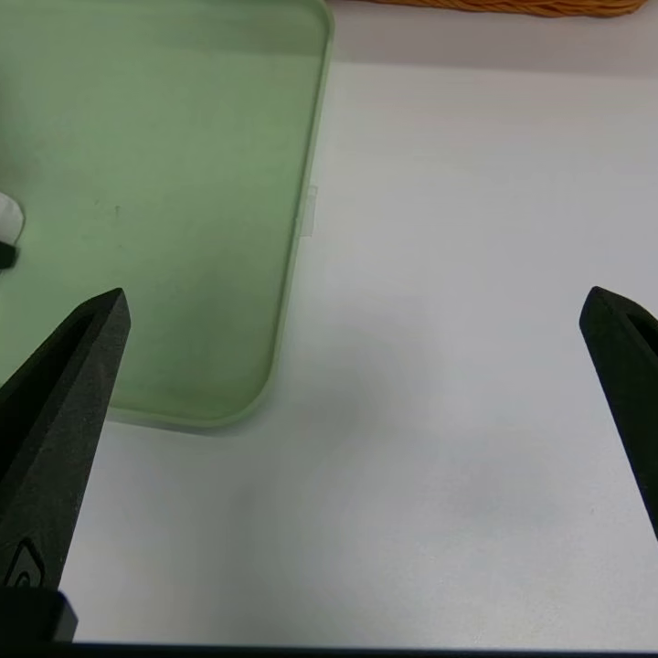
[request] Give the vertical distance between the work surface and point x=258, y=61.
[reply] About 0.0 cm
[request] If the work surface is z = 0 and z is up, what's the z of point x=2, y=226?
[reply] About 1.9 cm
